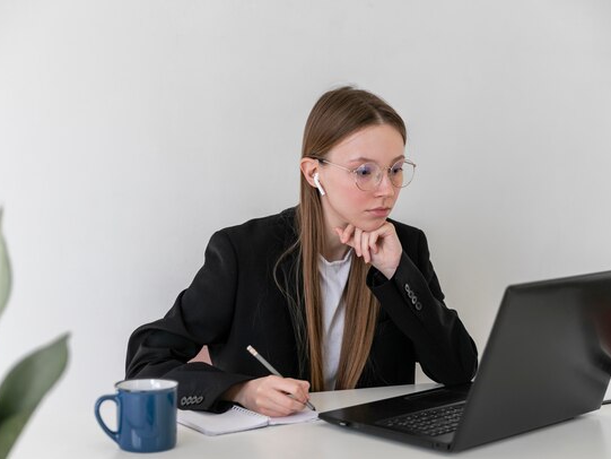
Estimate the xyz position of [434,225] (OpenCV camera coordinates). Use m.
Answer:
(0.39, -0.01, 2.65)

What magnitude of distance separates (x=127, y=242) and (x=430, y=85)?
100 cm

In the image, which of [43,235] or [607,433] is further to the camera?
[43,235]

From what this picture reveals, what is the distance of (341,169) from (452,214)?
74cm

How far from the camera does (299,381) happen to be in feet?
5.24

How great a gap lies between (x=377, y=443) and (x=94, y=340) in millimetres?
1080

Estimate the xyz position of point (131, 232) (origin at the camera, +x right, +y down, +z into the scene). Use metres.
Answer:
(-0.45, 0.01, 2.26)

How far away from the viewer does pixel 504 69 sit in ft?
8.78

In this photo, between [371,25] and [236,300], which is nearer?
[236,300]

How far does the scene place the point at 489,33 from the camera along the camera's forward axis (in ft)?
8.69

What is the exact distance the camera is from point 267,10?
2.36m

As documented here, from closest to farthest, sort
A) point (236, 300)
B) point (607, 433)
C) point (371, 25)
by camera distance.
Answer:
point (607, 433) → point (236, 300) → point (371, 25)

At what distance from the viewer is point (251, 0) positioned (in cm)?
233

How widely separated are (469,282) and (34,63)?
143 cm

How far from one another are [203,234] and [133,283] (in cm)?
23

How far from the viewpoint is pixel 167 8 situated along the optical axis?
224 centimetres

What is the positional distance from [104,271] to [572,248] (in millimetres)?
1475

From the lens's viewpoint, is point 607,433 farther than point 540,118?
No

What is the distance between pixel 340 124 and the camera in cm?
204

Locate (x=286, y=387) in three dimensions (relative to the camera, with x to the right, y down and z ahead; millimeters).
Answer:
(-34, 283, 1574)

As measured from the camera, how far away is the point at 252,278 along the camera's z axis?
210 cm

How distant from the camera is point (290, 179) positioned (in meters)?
2.44

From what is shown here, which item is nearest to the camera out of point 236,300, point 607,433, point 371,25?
point 607,433
